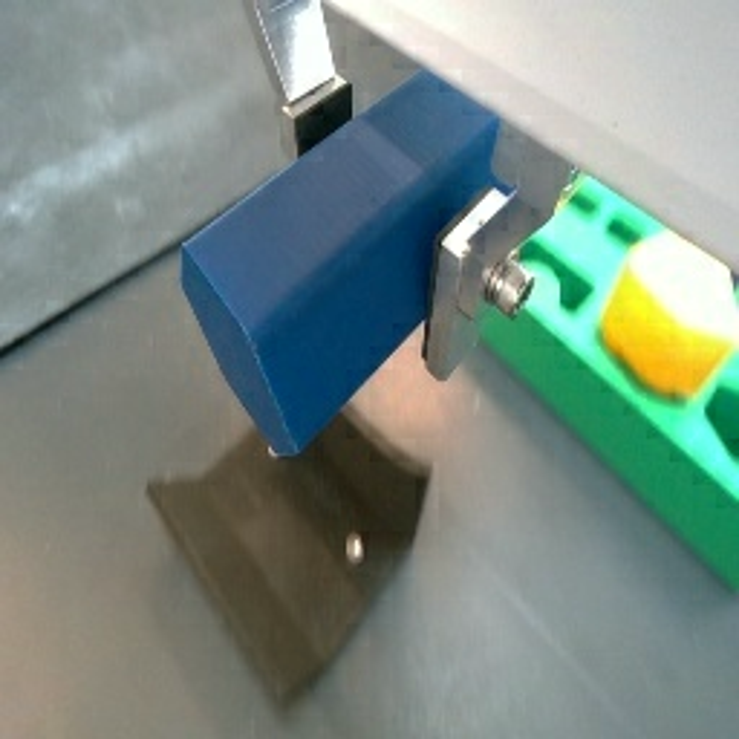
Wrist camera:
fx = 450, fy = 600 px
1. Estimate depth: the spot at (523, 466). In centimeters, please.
approx. 31.6 cm
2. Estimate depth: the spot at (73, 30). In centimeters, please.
approx. 36.8 cm
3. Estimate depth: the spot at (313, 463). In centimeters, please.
approx. 30.1 cm
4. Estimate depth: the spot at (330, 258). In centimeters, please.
approx. 11.6 cm
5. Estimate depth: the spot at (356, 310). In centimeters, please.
approx. 12.6 cm
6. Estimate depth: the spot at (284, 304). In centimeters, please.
approx. 11.0 cm
